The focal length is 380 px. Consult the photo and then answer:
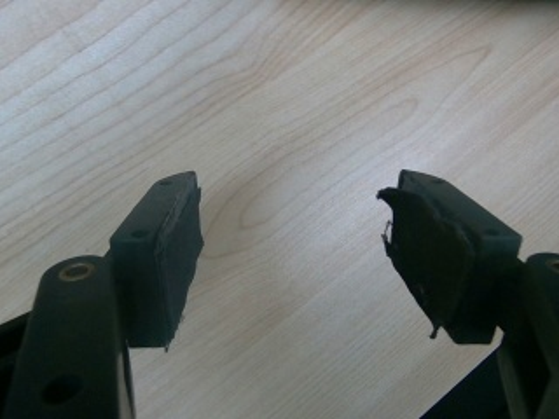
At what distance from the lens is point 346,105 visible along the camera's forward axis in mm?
178

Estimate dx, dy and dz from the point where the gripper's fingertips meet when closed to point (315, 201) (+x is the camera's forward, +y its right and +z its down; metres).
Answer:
(0.068, 0.014, 0.001)

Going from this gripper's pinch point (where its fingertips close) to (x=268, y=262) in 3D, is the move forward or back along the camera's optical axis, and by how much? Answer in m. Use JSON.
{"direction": "forward", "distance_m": 0.065}

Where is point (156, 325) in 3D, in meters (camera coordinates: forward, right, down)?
(0.082, -0.027, 0.025)

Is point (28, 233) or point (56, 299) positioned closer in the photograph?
point (56, 299)

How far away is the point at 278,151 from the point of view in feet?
0.566

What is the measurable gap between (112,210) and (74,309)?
0.104 meters

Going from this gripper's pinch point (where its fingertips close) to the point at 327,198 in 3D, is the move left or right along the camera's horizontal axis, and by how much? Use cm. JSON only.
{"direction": "right", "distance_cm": 1.9}

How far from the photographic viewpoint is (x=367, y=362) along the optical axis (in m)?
0.182

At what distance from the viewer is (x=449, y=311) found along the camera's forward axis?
3.30 inches

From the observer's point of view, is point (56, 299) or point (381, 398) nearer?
point (56, 299)

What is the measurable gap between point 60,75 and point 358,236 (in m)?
0.148

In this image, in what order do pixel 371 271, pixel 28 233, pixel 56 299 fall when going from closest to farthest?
pixel 56 299 < pixel 28 233 < pixel 371 271

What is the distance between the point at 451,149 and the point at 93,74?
16.9cm

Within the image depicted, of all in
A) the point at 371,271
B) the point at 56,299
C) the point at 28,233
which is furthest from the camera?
the point at 371,271

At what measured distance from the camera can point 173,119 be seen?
164mm

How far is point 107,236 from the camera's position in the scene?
0.160m

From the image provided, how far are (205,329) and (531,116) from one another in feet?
0.637

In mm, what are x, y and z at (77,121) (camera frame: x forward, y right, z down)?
(157, -85, -37)

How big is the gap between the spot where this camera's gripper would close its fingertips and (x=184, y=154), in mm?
75

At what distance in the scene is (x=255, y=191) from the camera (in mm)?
171

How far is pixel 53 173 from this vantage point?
6.14 inches

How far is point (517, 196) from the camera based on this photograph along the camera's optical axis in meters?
0.195

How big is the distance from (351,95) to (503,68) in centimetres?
8.3

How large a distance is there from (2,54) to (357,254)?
174mm

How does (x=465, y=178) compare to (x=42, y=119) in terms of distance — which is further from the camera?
(x=465, y=178)

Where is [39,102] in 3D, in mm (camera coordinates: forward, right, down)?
(155, -100, -45)
